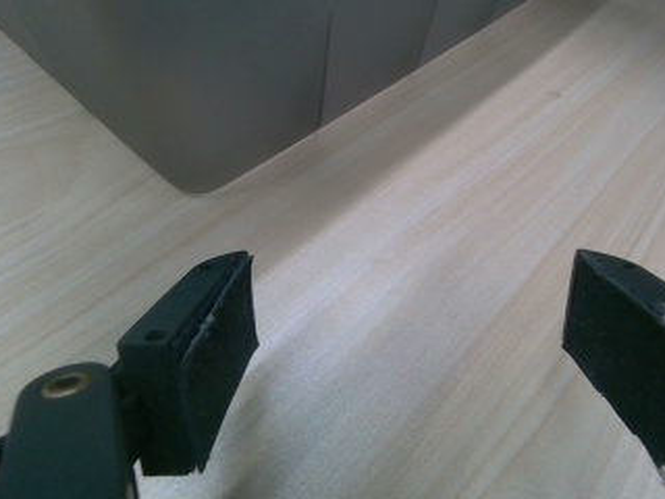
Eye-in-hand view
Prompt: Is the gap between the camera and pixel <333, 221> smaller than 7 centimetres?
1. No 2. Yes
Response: 1

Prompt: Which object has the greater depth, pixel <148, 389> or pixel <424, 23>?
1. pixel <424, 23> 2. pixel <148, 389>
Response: 1

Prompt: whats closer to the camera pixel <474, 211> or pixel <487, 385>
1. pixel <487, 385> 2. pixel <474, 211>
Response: 1

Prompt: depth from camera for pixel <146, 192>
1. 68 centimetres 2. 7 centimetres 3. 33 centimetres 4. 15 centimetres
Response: 4

